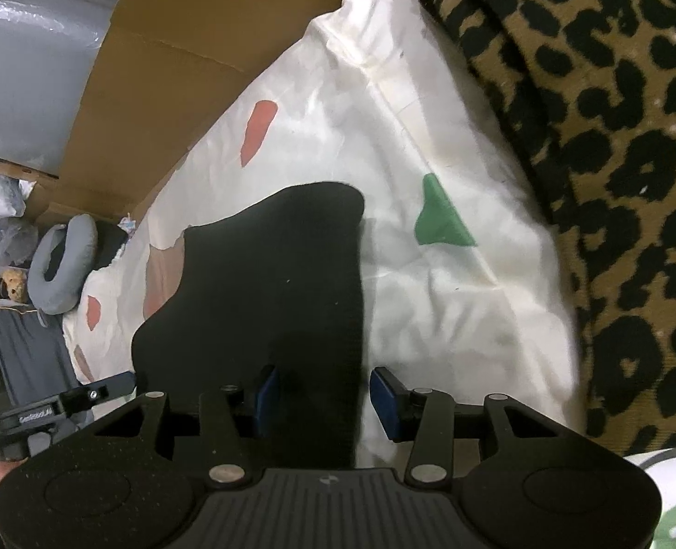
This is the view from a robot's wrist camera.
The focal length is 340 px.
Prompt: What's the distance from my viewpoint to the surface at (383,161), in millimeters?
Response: 183

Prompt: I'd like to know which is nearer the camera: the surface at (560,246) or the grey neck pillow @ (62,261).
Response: surface at (560,246)

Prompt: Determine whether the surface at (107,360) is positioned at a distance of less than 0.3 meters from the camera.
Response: no

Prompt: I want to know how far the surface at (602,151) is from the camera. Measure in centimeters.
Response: 7.7

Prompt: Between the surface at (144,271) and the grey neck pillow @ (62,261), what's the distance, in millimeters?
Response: 366

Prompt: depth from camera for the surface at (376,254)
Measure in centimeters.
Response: 17.0

